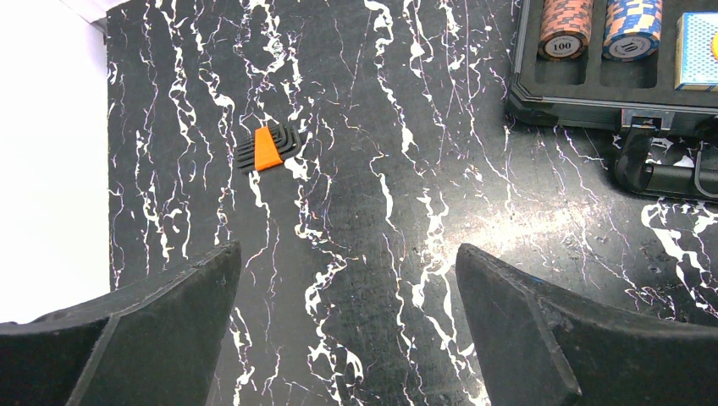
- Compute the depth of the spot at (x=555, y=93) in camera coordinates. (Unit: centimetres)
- 31.4 centimetres
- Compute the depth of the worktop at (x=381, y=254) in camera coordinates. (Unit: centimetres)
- 36.8 centimetres
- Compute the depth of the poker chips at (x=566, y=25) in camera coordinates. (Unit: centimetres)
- 31.0 centimetres
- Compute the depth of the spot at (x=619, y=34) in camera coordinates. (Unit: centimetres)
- 30.0 centimetres
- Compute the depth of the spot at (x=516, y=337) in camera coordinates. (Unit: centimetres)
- 9.6 centimetres
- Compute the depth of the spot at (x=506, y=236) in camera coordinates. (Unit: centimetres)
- 34.3 centimetres
